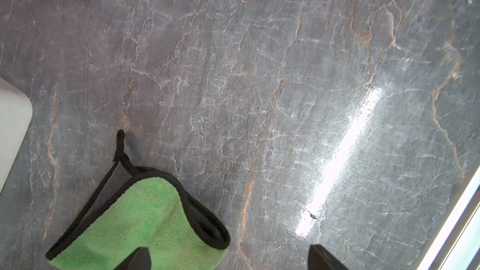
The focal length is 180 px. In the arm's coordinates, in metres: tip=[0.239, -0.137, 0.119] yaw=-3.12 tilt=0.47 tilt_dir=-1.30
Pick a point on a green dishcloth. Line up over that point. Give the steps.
Green dishcloth: pixel (142, 224)
Going straight down, the gripper lands at: (241, 199)
Error right in the picture ≈ -0.106 m
Error up in the picture ≈ -0.023 m
Picture right, in the arm's axes = (cos(yaw), sin(yaw)) = (cos(-3.12), sin(-3.12)) = (-1.000, -0.022)
Picture up, in the arm's axes = (-sin(yaw), cos(yaw)) = (0.022, -1.000)
Move = error right * picture right + error up * picture up = -0.106 * (-1.000, -0.022) + (-0.023) * (0.022, -1.000) = (0.105, 0.025) m
New position = tip + move = (0.239, -0.137) + (0.105, 0.025) = (0.344, -0.112) m
Length of the move = sqrt(0.105^2 + 0.025^2) = 0.108 m
Lined up before moving (within 0.02 m)? 0.108 >= 0.02, so no
